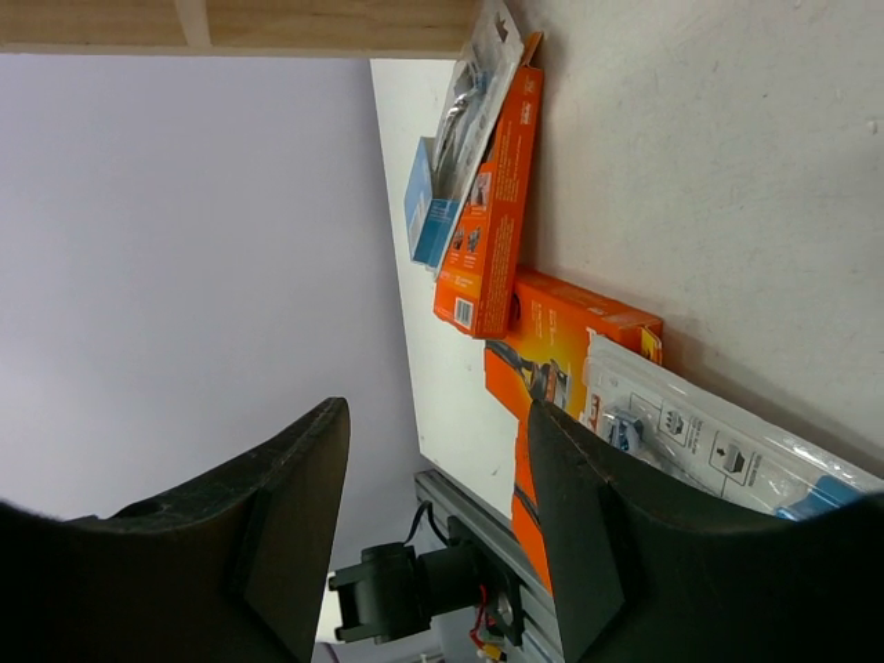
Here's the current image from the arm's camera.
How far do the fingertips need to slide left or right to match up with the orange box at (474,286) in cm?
right 2.6 centimeters
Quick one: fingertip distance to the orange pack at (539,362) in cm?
20.5 centimeters
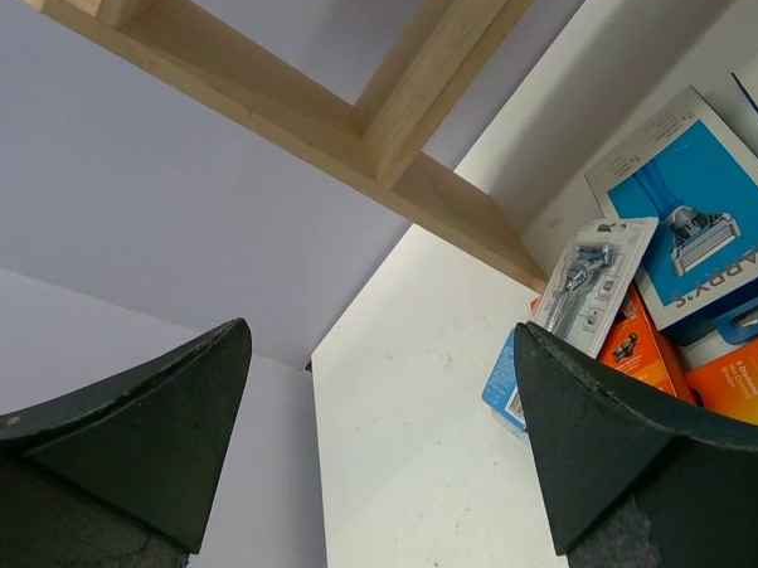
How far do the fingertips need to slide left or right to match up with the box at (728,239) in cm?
right 22.4 centimeters
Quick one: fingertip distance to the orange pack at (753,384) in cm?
26.4 centimeters
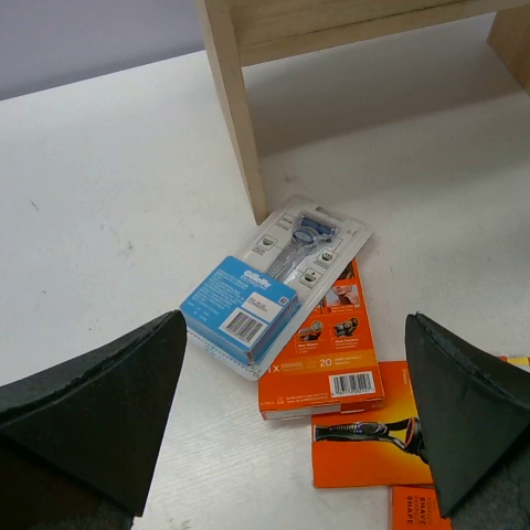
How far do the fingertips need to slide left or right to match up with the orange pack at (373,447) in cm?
right 5.5 centimeters
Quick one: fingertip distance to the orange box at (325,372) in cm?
21.4 centimeters
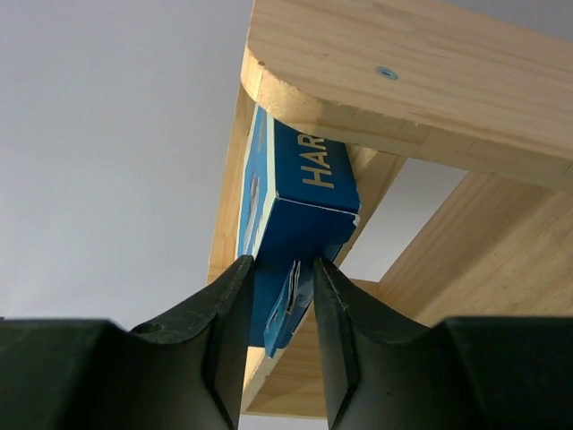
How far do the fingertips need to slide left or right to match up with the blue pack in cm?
right 0.8 centimeters
